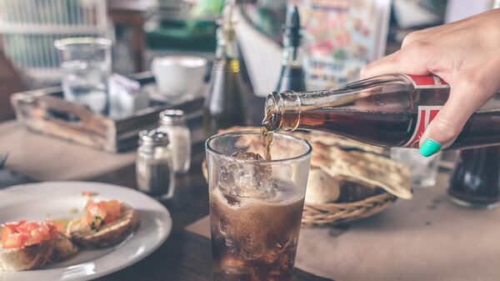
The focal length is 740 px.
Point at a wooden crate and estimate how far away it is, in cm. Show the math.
Location: (89, 122)
Endpoints: (16, 114), (199, 116)
Size in the image = sqrt((199 - 16)**2 + (116 - 114)**2) = 183 px
True size ~ 28.2 cm
Distance from the camera = focal length * true size / size in the image = 740 * 28.2 / 183 = 114.0 cm
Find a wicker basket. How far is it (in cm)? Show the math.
Location: (340, 208)
Endpoints: (227, 131), (388, 206)
Size in the image = sqrt((388 - 227)**2 + (206 - 131)**2) = 178 px
True size ~ 19.8 cm
Distance from the camera = focal length * true size / size in the image = 740 * 19.8 / 178 = 82.3 cm
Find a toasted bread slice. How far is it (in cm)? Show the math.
Location: (106, 231)
Endpoints: (70, 238), (138, 221)
Size in the image = sqrt((138 - 70)**2 + (238 - 221)**2) = 70 px
True size ~ 7.6 cm
Distance from the camera = focal length * true size / size in the image = 740 * 7.6 / 70 = 80.3 cm
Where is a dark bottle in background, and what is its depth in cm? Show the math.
Location: (292, 56)
Endpoints: (292, 90), (293, 7)
Size in the image = sqrt((293 - 292)**2 + (90 - 7)**2) = 83 px
True size ~ 12.0 cm
Distance from the camera = focal length * true size / size in the image = 740 * 12.0 / 83 = 107.0 cm
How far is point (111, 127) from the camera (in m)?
1.07
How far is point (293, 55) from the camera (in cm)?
105.4
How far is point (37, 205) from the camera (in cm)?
87.2
